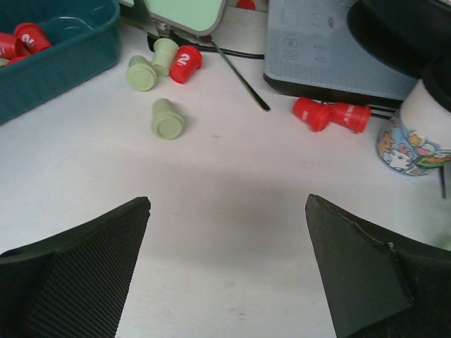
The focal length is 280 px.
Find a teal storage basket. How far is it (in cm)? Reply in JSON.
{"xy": [80, 27], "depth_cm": 40.3}
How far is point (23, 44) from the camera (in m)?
0.344
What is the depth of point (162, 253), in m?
0.253
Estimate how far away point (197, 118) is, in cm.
34.0
